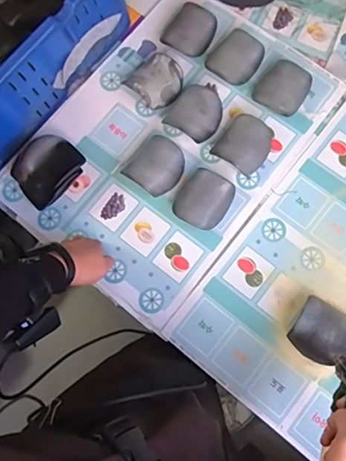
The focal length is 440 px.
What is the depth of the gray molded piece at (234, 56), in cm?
78.6
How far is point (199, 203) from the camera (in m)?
0.712
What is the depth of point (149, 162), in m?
0.727
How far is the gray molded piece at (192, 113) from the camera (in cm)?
76.3
